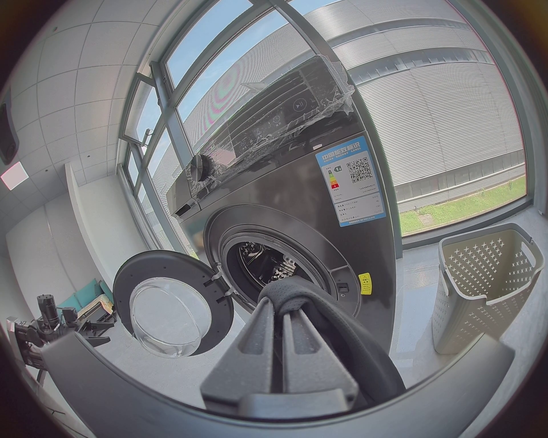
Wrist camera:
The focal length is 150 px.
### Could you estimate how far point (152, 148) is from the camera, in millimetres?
around 1691 millimetres

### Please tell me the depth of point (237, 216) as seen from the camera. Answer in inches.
around 12.5 inches

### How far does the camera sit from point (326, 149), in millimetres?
around 175 millimetres

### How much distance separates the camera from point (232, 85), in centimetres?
around 92.1 centimetres

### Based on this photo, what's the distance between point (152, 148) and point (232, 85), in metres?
around 1.671 metres

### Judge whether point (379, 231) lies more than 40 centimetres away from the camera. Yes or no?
no

